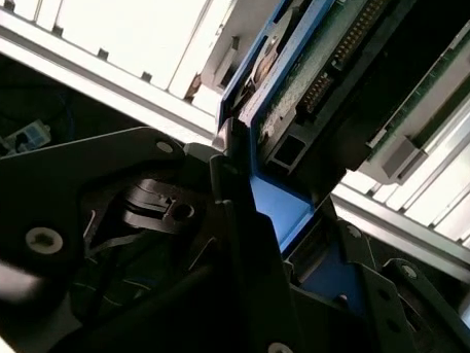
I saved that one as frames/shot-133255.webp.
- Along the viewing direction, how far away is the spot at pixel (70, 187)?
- 8.2 cm.
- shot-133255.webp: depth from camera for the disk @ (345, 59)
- 11.8 cm.
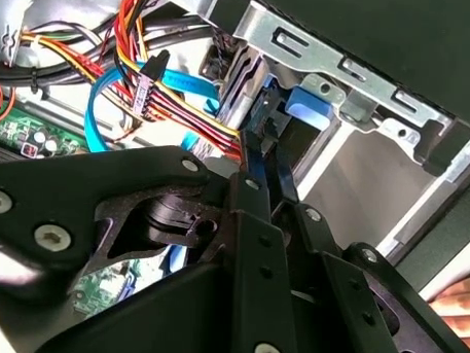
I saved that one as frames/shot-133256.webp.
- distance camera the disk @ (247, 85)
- 17.9 cm.
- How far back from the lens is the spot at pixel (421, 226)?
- 16.4 cm.
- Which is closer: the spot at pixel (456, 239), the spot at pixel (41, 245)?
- The spot at pixel (41, 245).
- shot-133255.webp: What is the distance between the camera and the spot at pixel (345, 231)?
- 12.6 cm.
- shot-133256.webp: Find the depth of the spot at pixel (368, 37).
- 12.7 cm.
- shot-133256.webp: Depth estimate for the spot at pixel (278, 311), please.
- 7.5 cm.
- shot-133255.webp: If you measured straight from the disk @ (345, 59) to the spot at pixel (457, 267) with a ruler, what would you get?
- 41.4 cm.
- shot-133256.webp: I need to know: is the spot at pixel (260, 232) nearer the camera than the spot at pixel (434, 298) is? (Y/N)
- Y.
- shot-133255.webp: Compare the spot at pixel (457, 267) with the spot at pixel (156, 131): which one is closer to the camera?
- The spot at pixel (156, 131).
